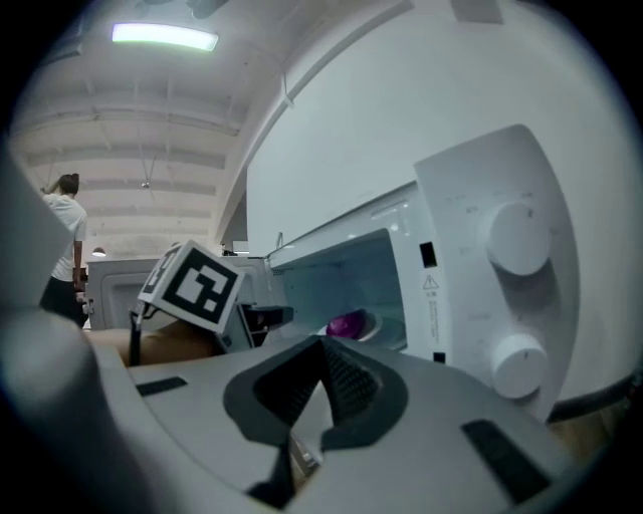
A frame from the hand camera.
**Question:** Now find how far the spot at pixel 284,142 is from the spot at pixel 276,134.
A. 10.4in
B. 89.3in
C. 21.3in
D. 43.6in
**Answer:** A.

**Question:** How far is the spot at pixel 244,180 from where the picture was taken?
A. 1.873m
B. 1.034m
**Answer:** A.

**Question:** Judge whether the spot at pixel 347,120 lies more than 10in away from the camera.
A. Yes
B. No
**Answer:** A.

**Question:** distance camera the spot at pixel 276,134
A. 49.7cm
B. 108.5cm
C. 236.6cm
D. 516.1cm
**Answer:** B.

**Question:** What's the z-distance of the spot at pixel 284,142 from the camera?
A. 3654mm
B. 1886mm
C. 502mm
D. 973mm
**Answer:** D.

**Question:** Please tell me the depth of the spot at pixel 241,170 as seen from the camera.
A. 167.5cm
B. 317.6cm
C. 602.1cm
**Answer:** A.

